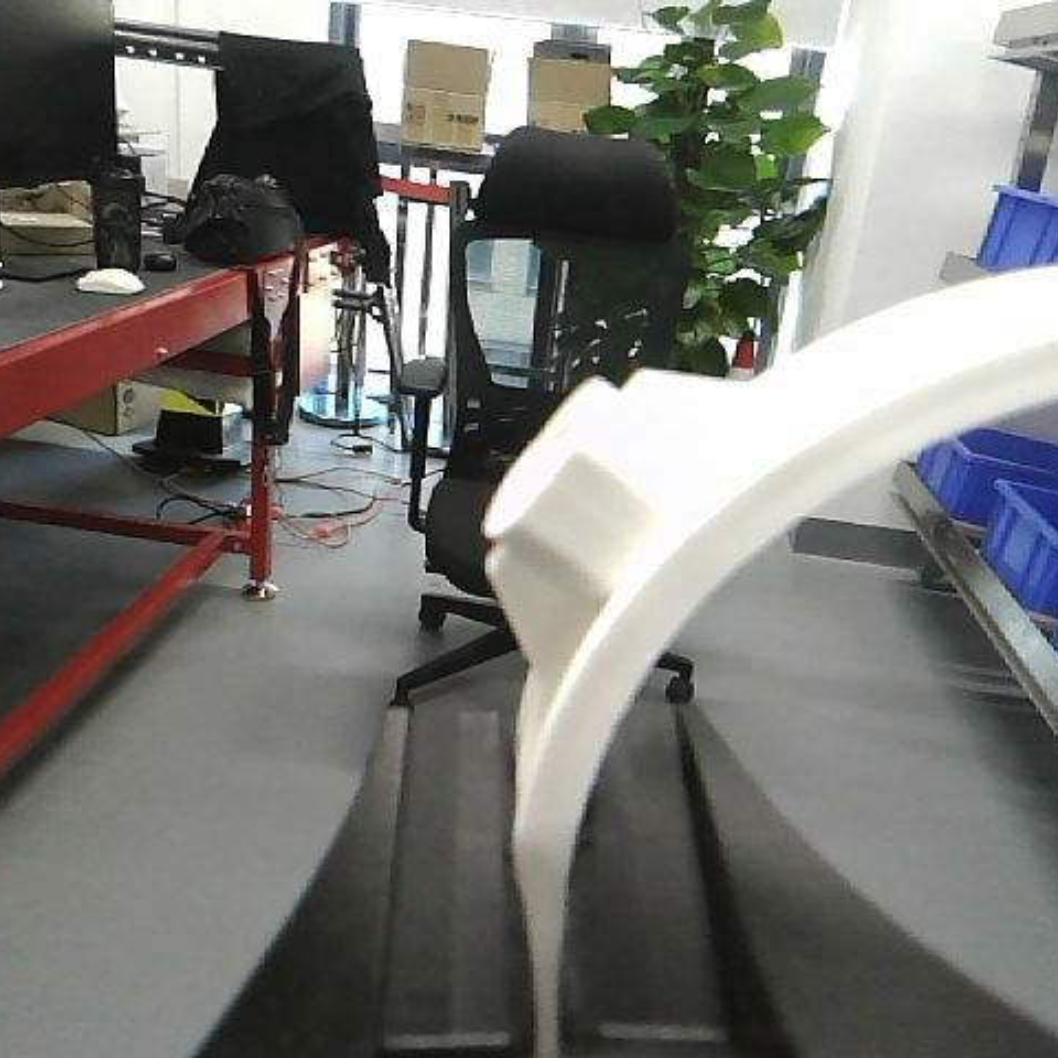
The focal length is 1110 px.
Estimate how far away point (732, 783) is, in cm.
9.3
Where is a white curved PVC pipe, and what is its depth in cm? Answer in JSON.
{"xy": [660, 479], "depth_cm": 8.2}
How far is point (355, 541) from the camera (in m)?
2.834
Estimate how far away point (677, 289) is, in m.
2.204
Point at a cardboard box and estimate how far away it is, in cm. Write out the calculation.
Location: (444, 76)
Edge pixels: (404, 92), (484, 98)
Size in the image = √((484 − 404)² + (98 − 92)²) = 80 px
Real size ≈ 23.4 cm
Depth = focal length × real size ÷ size in the image = 1110 × 23.4 ÷ 80 = 324.7 cm
